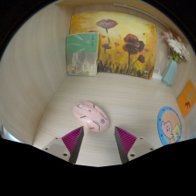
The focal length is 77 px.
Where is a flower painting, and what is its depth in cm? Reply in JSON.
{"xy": [122, 44], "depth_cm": 30.0}
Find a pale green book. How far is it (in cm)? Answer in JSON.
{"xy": [82, 54], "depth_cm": 32.7}
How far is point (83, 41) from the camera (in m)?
0.29
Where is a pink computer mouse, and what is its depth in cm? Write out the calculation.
Position in the image: (91, 115)
Endpoints: (83, 124), (100, 109)
Size in pixels = √((100 − 83)² + (124 − 109)²) = 23 px
Actual size ≈ 6.3 cm
Distance = focal length × actual size ÷ size in pixels = 77 × 6.3 ÷ 23 = 21.1 cm
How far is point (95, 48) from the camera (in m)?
0.30
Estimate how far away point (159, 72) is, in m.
0.39
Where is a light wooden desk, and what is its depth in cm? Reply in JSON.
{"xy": [131, 96], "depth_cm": 29.6}
